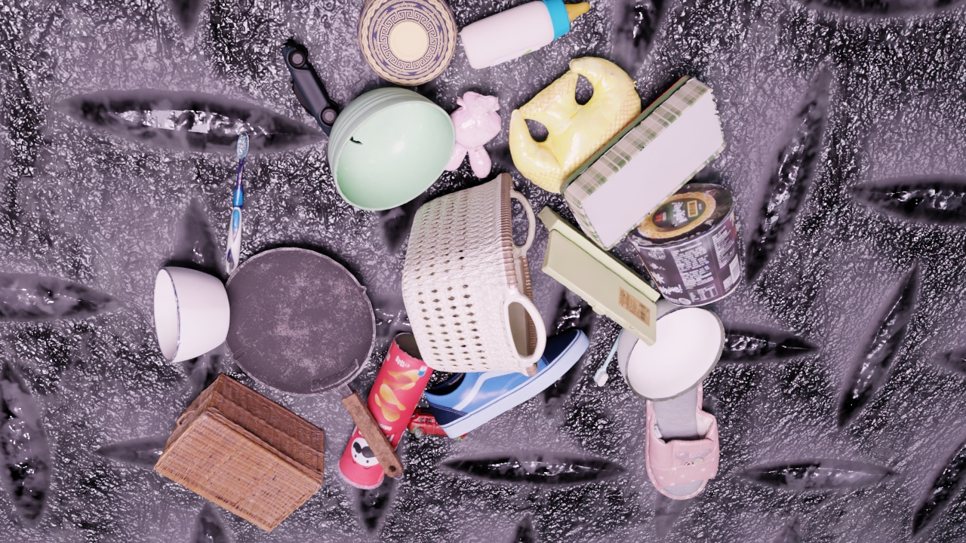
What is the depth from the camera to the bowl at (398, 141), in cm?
78.4
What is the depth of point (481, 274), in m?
0.735
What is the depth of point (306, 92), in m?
0.759
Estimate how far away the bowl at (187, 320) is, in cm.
85.3
